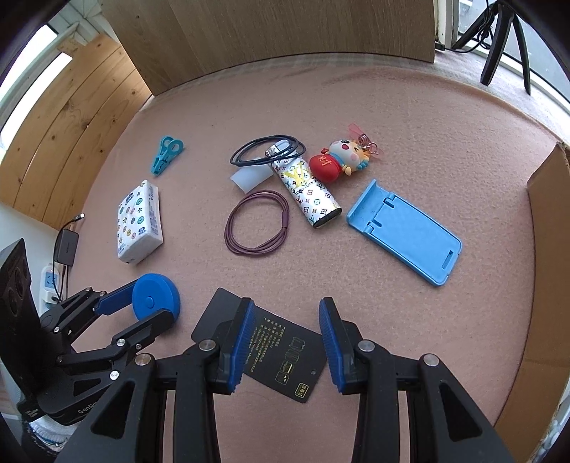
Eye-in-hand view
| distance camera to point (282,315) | 0.139 meters |
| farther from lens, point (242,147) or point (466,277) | Point (242,147) |
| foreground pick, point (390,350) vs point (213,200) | Point (390,350) |
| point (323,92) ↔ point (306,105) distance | 0.028 meters |
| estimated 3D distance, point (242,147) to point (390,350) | 0.203 meters |
